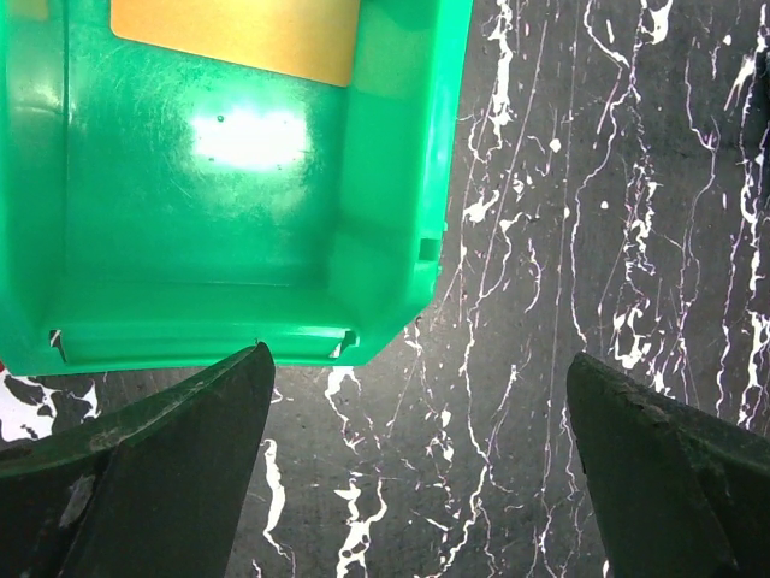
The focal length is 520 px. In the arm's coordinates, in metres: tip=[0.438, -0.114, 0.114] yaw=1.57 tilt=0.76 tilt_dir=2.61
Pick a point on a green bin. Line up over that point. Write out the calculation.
Green bin: pixel (197, 199)
Spot straight below the gripper: (364, 317)
Error right in the picture ≈ -0.049 m
Error up in the picture ≈ 0.040 m
Picture right, in the arm's axes = (cos(yaw), sin(yaw)) = (cos(1.57), sin(1.57)) = (0.001, 1.000)
Picture up, in the arm's axes = (-sin(yaw), cos(yaw)) = (-1.000, 0.001)
Move = error right · picture right + error up · picture up = -0.049 · (0.001, 1.000) + 0.040 · (-1.000, 0.001) = (-0.040, -0.049) m
Goal = tip + move = (0.438, -0.114) + (-0.040, -0.049) = (0.398, -0.163) m
Length of the move = √((-0.040)² + (-0.049)²) = 0.063 m
Lined up before the move (within 0.02 m)? 0.063 ≥ 0.02, so no
